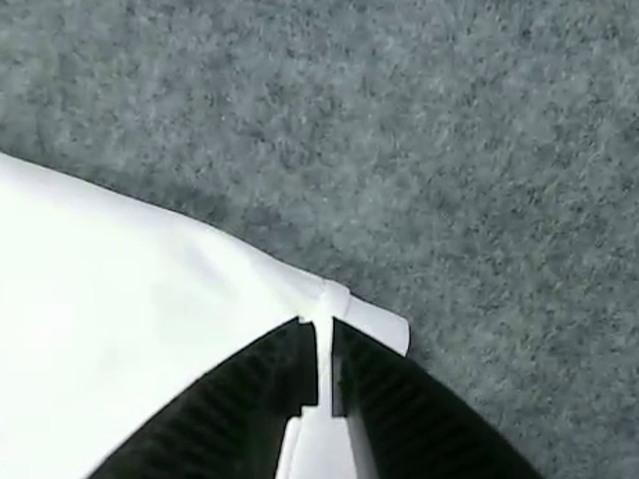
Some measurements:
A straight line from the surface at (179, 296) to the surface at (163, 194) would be 26 millimeters long.
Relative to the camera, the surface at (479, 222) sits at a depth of 165 millimeters.
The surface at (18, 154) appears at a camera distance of 157 millimeters.
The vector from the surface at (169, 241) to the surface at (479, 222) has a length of 80 millimeters.
